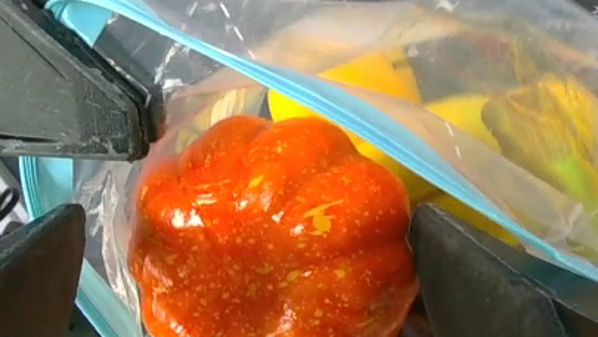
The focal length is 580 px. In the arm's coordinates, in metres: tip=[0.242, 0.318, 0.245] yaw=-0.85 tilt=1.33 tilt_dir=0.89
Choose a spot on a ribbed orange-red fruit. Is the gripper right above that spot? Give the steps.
Ribbed orange-red fruit: at (270, 256)
Spot straight below the gripper: (247, 219)
Gap right in the picture: about 0.016 m
Gap up in the picture: about -0.014 m
Picture right, in the arm's axes = (cos(yaw), sin(yaw)) = (cos(-0.85), sin(-0.85)) = (0.660, -0.751)
Picture up, in the arm's axes = (-sin(yaw), cos(yaw)) = (0.751, 0.660)
Move = gap right * picture right + gap up * picture up = 0.016 * (0.660, -0.751) + (-0.014) * (0.751, 0.660) = (0.000, -0.021) m
Goal = tip + move = (0.242, 0.318) + (0.000, -0.021) = (0.242, 0.297) m
Length of the move = sqrt(0.000^2 + (-0.021)^2) = 0.021 m
Lined up (within 0.02 m)? 0.021 >= 0.02, so no
